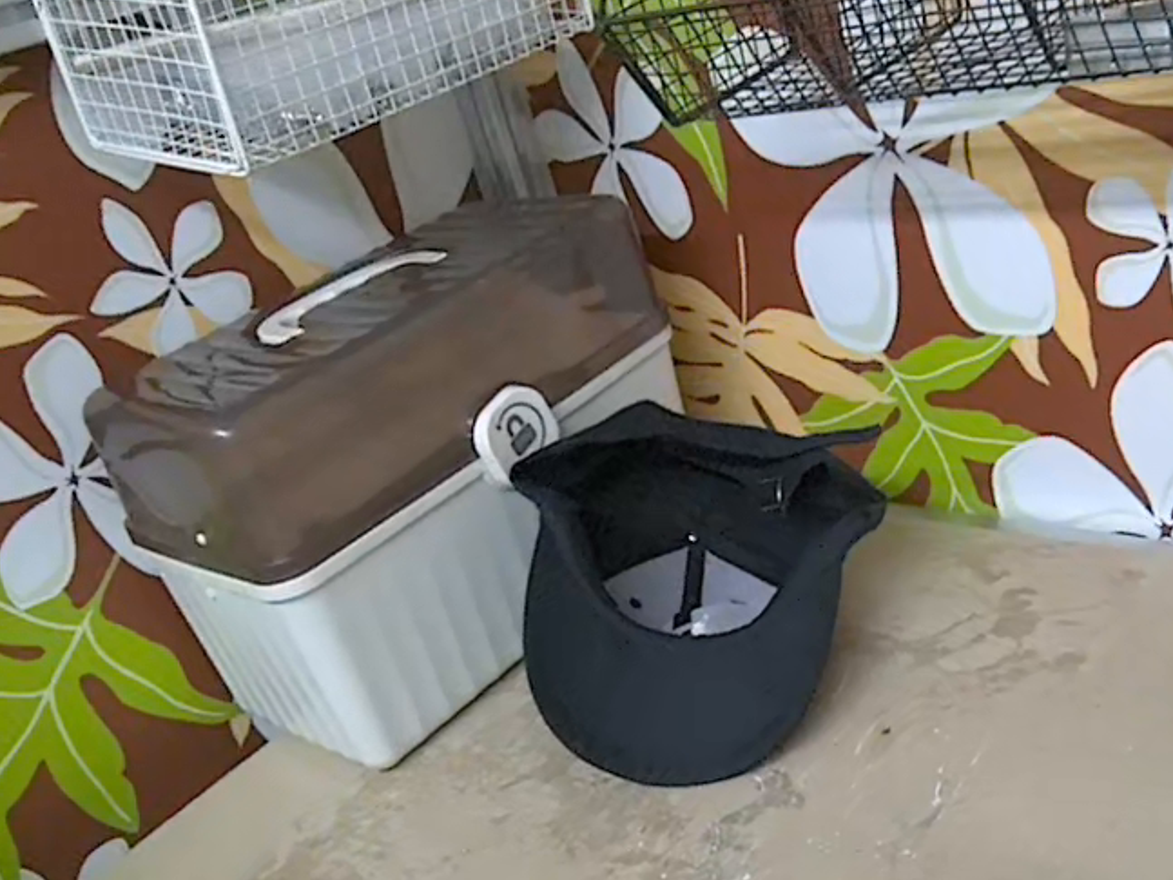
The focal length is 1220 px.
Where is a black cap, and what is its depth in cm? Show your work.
Location: (707, 521)
Edge pixels: (652, 782), (709, 422)
Size in the image = sqrt((709 - 652)**2 + (782 - 422)**2) = 364 px
Real size ~ 21.1 cm
Depth = focal length * real size / size in the image = 1220 * 21.1 / 364 = 70.7 cm
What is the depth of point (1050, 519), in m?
0.802
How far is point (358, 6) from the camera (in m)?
0.635
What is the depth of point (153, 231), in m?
0.730
